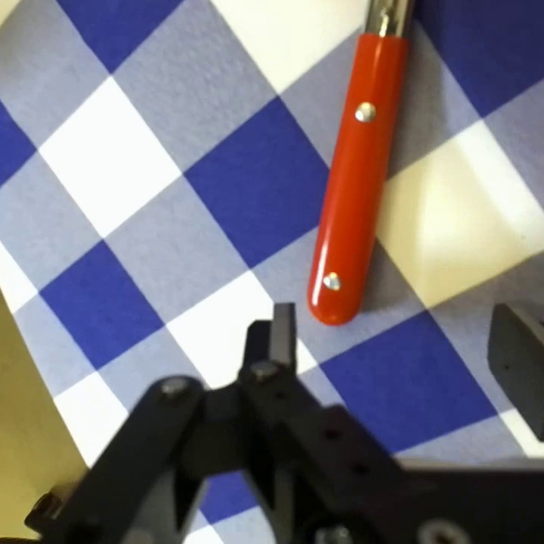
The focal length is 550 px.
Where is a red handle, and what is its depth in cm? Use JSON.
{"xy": [355, 174], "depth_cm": 15.9}
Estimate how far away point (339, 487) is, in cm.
8.4
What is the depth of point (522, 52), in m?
0.15
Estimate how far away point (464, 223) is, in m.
0.17
